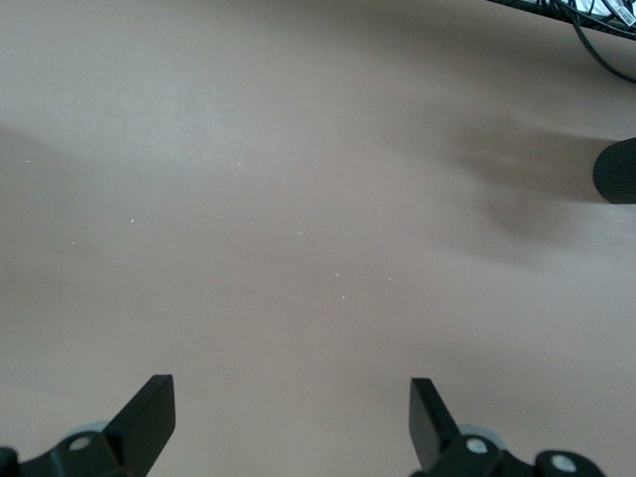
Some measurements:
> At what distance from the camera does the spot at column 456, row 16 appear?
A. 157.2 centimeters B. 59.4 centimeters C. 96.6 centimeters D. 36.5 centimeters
B
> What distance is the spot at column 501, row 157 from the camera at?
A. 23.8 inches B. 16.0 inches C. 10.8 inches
A
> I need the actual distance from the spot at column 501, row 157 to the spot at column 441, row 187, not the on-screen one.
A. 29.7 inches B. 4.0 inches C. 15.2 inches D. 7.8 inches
B
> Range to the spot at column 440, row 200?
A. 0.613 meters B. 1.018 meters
A
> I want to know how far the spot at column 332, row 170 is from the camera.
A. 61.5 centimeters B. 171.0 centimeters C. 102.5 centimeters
A
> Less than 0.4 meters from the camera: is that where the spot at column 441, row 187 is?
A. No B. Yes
A
